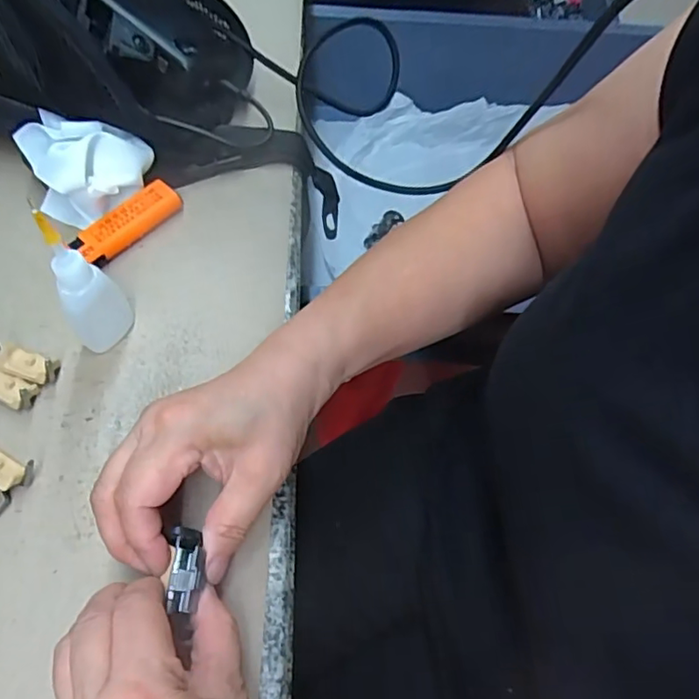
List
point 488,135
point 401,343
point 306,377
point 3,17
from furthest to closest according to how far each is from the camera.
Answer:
point 488,135 → point 3,17 → point 401,343 → point 306,377

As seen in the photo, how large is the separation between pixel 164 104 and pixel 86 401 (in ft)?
0.67

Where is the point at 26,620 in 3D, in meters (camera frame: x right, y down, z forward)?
(-0.159, 0.132, 0.255)

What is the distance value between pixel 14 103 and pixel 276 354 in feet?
0.86

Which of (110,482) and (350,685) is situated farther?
(350,685)

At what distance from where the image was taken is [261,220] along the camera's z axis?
1.306 ft

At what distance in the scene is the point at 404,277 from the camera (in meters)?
0.33

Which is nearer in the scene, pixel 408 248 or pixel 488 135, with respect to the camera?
pixel 408 248

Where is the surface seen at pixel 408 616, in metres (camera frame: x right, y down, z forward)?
(0.038, 0.180, 0.371)

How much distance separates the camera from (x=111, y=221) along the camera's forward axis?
1.204 ft

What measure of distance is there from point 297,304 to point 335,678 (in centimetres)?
26.3

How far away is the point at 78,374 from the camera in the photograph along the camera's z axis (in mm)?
324

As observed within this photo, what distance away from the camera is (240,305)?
362mm

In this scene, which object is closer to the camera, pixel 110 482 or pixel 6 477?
pixel 110 482

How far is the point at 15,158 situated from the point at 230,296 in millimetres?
173

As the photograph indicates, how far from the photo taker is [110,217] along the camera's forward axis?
368mm

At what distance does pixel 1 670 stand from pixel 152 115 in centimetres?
33.1

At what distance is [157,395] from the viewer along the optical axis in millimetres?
326

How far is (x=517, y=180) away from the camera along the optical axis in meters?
0.36

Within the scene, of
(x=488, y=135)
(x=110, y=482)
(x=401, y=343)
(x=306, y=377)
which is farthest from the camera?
(x=488, y=135)

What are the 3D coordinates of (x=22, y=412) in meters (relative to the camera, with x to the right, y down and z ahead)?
(-0.185, 0.036, 0.308)

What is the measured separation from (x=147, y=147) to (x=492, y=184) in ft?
0.71

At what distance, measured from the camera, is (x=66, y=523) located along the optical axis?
279 mm
